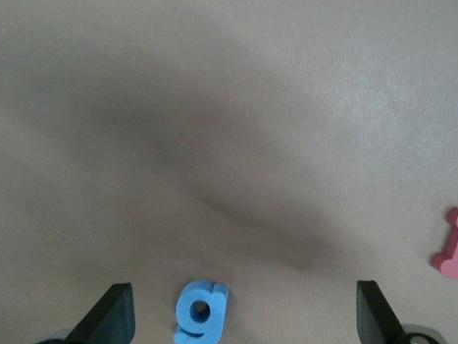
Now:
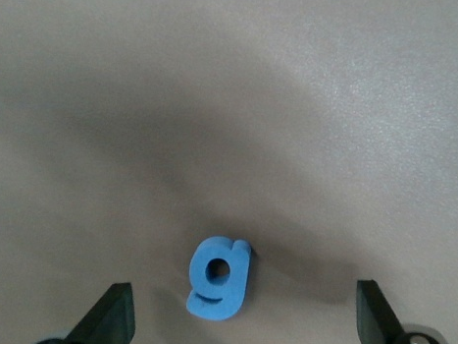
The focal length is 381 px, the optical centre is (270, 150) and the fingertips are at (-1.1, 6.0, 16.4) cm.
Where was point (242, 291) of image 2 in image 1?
[220, 327]
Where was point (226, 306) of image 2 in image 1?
[207, 339]
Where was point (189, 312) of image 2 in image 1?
[176, 343]
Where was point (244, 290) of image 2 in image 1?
[222, 327]
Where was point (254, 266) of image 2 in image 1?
[231, 305]
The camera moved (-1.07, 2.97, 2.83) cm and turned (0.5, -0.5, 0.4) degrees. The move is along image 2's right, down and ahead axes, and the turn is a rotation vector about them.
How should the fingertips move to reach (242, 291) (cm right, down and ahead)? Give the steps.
In image 1: (220, 327)
Lens distortion: small
Corrected for the turn = (220, 327) rotated by (-0.5, 0.5, -0.4) degrees = (224, 331)
Parallax in y = 331 - 291 = 40 px
Pixels from centre = 331 - 150 = 181 px
Depth = (focal length * move down - pixels from centre * move ahead) / parallax = (381 * 2.97 - 181 * 2.83) / 40 = (1131.57 - 512.23) / 40 = 619.34 / 40 = 15.5 cm
Right of the camera = (x - centre x) * depth / focal length = (242 - 270) * 15.5 / 381 = -1.1 cm
Down from the camera = (y - centre y) * depth / focal length = (291 - 150) * 15.5 / 381 = 5.7 cm
Offset = (right, down, depth) - fingertips = (-1.1, 5.7, 15.5) - (-1.1, 6.0, 16.4) = (0.0, -0.3, -0.9) cm
Would the fingertips close on that exact spot? yes
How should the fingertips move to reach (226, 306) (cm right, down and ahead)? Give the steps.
In image 1: (207, 339)
Lens distortion: small
Corrected for the turn = (207, 339) rotated by (-0.5, 0.5, -0.4) degrees = (211, 343)
Parallax in y = 343 - 306 = 37 px
Pixels from centre = 343 - 150 = 193 px
Depth = (focal length * move down - pixels from centre * move ahead) / parallax = (381 * 2.97 - 193 * 2.83) / 37 = (1131.57 - 546.19) / 37 = 585.38 / 37 = 15.8 cm
Right of the camera = (x - centre x) * depth / focal length = (226 - 270) * 15.8 / 381 = -1.8 cm
Down from the camera = (y - centre y) * depth / focal length = (306 - 150) * 15.8 / 381 = 6.5 cm
Offset = (right, down, depth) - fingertips = (-1.8, 6.5, 15.8) - (-1.1, 6.0, 16.4) = (-0.7, 0.5, -0.6) cm
Would the fingertips close on that exact spot? yes
